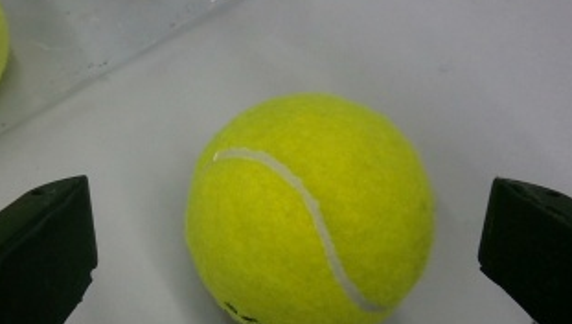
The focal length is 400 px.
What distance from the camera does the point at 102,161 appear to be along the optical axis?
0.150 meters

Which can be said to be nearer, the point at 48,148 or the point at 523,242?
the point at 523,242

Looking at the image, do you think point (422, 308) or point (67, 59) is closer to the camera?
point (422, 308)

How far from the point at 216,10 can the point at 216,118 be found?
0.052 m

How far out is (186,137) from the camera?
0.155 m

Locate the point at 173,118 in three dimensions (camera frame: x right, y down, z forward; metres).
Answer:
(-0.045, -0.017, 0.157)

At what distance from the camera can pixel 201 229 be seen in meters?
0.096

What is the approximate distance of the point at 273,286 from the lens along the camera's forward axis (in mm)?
86

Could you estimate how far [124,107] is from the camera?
157 mm

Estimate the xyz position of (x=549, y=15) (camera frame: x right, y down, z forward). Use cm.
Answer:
(11.1, -6.2, 17.9)

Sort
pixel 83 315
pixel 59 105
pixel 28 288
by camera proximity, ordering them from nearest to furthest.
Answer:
pixel 28 288 → pixel 83 315 → pixel 59 105

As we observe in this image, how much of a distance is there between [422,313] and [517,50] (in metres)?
0.115

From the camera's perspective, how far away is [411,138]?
15.9cm

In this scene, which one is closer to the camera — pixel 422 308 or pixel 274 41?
pixel 422 308

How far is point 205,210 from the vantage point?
95 mm

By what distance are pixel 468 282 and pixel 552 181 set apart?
52 millimetres

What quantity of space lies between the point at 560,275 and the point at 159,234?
117 mm

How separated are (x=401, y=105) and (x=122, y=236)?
0.389 feet

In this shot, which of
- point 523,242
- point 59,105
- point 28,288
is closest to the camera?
point 28,288

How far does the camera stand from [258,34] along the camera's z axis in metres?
0.170

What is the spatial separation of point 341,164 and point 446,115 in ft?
0.306

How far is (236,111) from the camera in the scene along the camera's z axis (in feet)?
0.521

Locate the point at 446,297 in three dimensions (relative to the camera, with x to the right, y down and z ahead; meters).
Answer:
(0.054, 0.046, 0.141)
